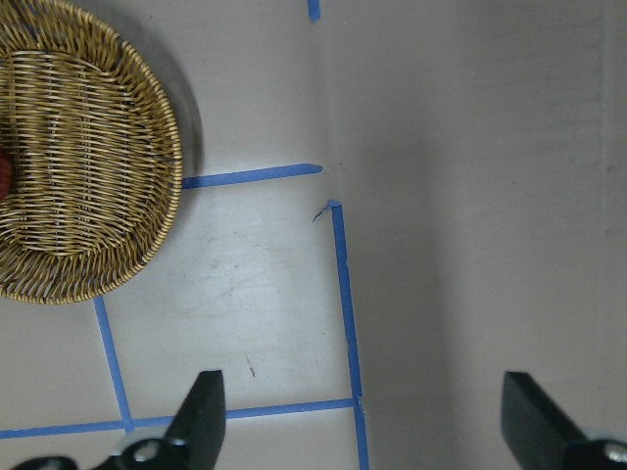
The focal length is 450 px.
Camera distance of the point at column 214, row 54? 38.5 centimetres
Which has more distance from the camera: the point at column 128, row 431 or the point at column 375, row 118? the point at column 128, row 431
please estimate depth for the point at column 550, row 145 39.6 centimetres
